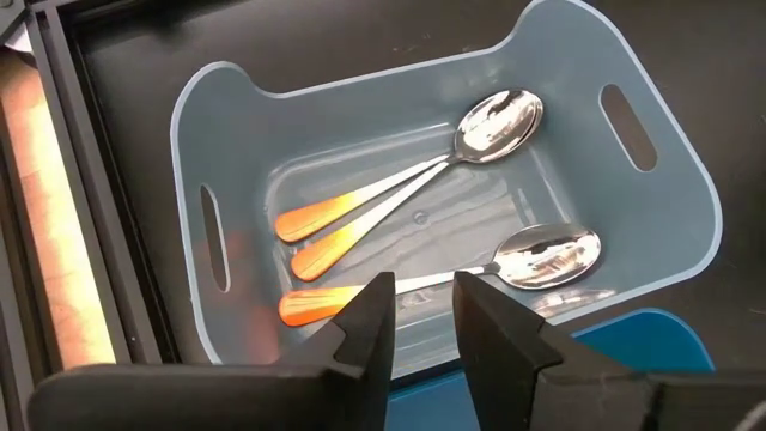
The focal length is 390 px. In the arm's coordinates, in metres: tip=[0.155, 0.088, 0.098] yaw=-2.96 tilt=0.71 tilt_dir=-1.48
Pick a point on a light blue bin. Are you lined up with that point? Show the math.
Light blue bin: pixel (228, 132)
Going straight down, the gripper lands at: (391, 323)
Offset right in the picture ≈ -0.081 m
Offset up in the picture ≈ 0.083 m
Picture right, in the arm's axes = (cos(yaw), sin(yaw)) = (cos(-2.96), sin(-2.96)) = (-0.984, -0.181)
Picture up, in the arm's axes = (-sin(yaw), cos(yaw)) = (0.181, -0.984)
Move = offset right · picture right + offset up · picture up = -0.081 · (-0.984, -0.181) + 0.083 · (0.181, -0.984) = (0.095, -0.067) m
New position = tip + move = (0.155, 0.088) + (0.095, -0.067) = (0.250, 0.021) m
Length of the move = √(0.095² + (-0.067)²) = 0.116 m
Lined up (within 0.02 m)? 0.116 ≥ 0.02, so no
